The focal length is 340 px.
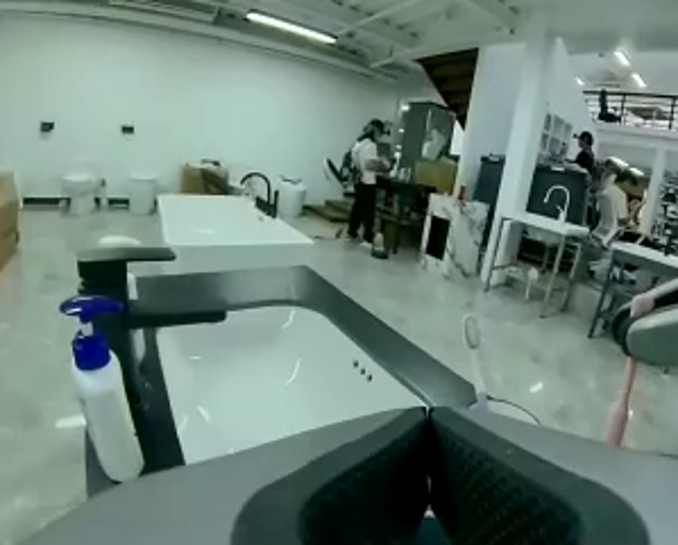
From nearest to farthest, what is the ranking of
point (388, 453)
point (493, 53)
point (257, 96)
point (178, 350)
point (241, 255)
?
1. point (388, 453)
2. point (178, 350)
3. point (241, 255)
4. point (493, 53)
5. point (257, 96)

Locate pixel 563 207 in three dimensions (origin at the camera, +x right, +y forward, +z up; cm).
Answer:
(210.2, 275.0, 60.3)

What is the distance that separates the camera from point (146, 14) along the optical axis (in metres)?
3.723

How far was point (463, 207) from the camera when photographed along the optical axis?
10.664 ft

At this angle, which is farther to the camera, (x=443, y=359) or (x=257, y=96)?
(x=257, y=96)

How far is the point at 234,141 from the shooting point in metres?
5.033

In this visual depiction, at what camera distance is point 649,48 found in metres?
2.150

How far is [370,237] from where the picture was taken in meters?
4.273

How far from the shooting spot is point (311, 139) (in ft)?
17.551

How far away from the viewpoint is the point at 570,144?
362.2cm

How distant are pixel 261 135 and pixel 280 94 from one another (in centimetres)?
68.9

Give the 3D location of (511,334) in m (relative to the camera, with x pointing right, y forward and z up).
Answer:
(1.269, 2.343, -0.493)

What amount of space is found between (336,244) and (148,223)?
231.6 cm

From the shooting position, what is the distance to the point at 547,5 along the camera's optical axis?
240.3 centimetres

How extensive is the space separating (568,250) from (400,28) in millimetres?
3695

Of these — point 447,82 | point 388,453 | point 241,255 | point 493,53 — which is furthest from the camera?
point 447,82

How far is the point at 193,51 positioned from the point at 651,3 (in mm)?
5527

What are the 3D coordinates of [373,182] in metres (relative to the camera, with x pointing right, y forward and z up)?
(0.394, 4.106, 1.096)

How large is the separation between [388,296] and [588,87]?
13.762ft

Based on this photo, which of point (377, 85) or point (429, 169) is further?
point (377, 85)

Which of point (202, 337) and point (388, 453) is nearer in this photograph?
point (388, 453)

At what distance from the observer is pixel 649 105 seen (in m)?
3.082

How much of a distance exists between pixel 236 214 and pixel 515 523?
8.400ft
